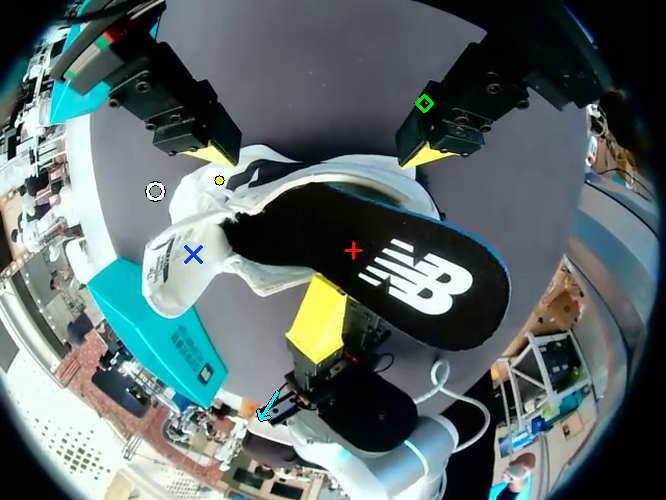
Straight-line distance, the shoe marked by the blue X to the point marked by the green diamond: 16.8 centimetres.
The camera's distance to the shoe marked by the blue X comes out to 14.4 centimetres.
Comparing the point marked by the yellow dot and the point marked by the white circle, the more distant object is the point marked by the white circle.
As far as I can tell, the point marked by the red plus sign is 10.8 centimetres from the camera.
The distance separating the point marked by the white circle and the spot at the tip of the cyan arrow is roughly 162.6 centimetres.
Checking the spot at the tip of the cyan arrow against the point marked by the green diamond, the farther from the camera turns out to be the spot at the tip of the cyan arrow.
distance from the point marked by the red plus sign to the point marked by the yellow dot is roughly 15.2 centimetres
